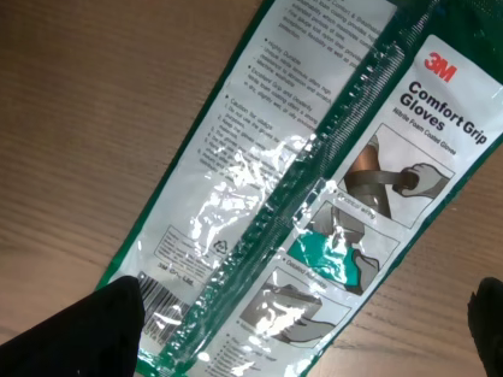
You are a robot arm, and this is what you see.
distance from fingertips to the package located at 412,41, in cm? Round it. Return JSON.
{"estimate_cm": 14}
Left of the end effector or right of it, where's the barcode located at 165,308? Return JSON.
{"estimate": "left"}
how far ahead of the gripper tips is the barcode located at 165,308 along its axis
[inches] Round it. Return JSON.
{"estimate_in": 4}
